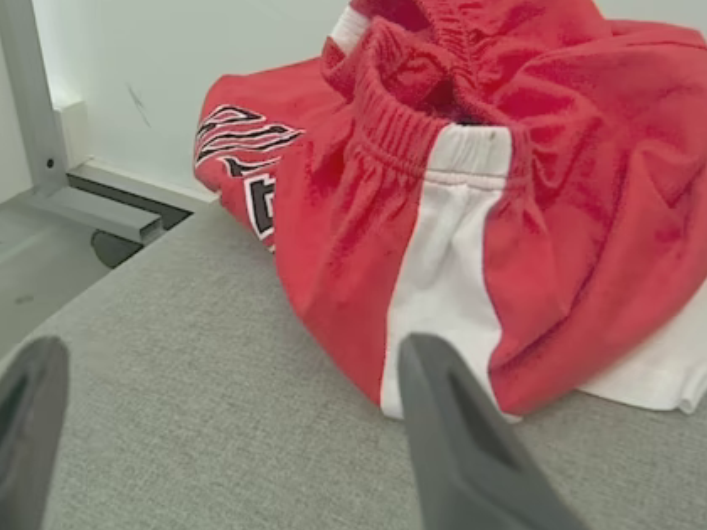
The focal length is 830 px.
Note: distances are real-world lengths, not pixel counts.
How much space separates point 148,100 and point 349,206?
2.644ft

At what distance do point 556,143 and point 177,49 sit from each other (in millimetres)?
740

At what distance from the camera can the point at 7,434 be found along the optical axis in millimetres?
80

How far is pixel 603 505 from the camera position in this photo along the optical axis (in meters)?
0.245

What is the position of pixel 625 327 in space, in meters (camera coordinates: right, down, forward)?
(0.084, 0.020, 0.269)

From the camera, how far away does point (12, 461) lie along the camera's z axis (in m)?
0.077

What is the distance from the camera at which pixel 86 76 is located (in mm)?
1042

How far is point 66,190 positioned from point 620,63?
2.930ft

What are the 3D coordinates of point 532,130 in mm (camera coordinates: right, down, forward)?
(63, -47, 311)

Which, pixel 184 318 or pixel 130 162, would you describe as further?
pixel 130 162

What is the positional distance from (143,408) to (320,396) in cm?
6.4

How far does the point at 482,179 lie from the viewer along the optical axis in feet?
0.806

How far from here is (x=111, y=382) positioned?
11.71 inches

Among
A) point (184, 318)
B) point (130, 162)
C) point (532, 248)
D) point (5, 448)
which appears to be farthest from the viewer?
point (130, 162)

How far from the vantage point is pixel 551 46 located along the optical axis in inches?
14.00

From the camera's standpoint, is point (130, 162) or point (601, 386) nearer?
point (601, 386)

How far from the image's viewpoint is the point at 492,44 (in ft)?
1.160

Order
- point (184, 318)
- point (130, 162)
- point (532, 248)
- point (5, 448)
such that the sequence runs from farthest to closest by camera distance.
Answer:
1. point (130, 162)
2. point (184, 318)
3. point (532, 248)
4. point (5, 448)

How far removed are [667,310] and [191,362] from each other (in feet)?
0.537

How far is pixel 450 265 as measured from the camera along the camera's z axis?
9.87 inches

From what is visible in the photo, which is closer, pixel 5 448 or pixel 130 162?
pixel 5 448

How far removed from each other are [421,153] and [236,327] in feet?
0.369

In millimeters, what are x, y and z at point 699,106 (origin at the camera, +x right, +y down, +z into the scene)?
(119, -54, 312)
